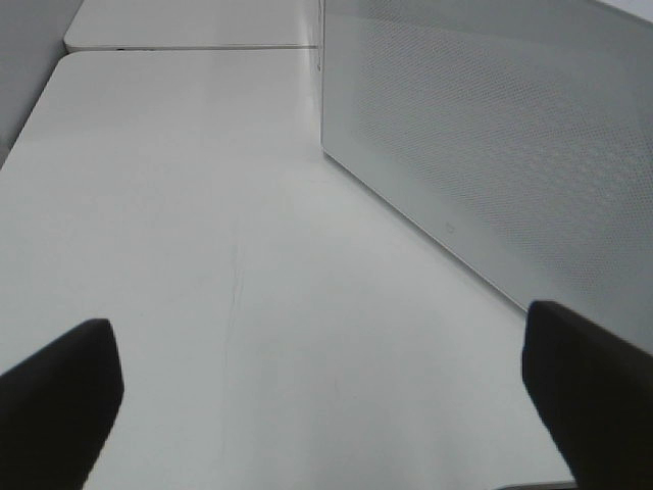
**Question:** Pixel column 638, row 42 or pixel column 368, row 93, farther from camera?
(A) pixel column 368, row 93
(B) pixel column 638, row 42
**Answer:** A

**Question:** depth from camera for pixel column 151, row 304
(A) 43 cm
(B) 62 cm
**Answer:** A

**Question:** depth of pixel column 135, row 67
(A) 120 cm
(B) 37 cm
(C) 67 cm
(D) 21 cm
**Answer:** C

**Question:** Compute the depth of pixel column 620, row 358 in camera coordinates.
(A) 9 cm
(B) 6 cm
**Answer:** A

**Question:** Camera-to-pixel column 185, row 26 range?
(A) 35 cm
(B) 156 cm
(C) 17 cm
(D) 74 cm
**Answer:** D

